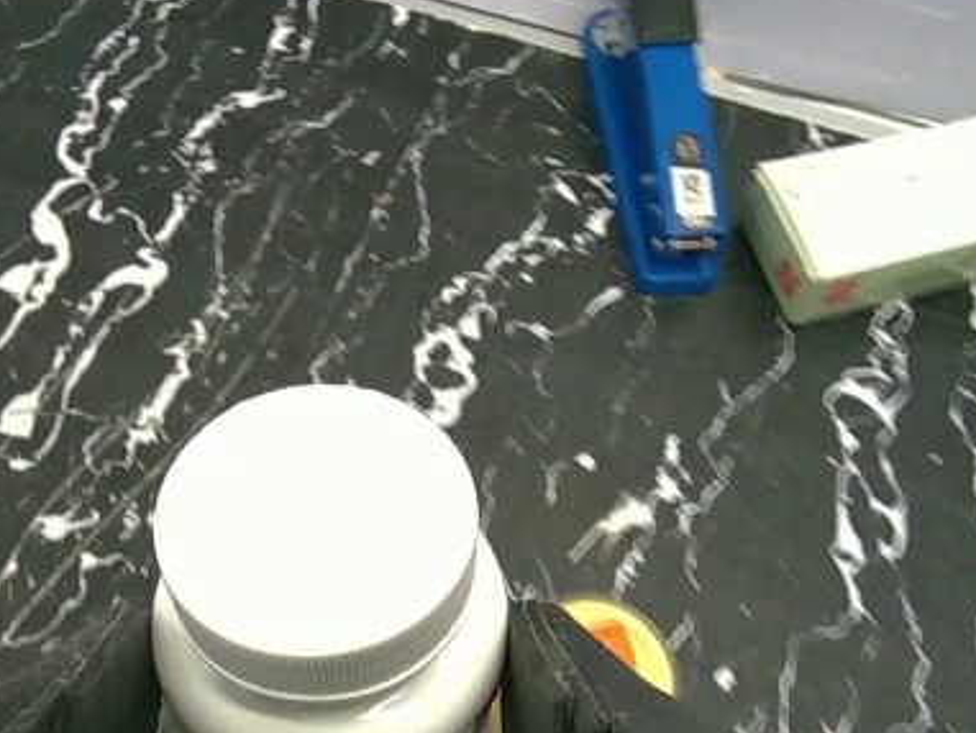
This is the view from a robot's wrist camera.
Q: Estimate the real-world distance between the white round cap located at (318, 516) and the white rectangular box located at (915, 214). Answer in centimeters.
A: 34.4 centimeters
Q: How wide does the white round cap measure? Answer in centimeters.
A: 3.8 centimeters
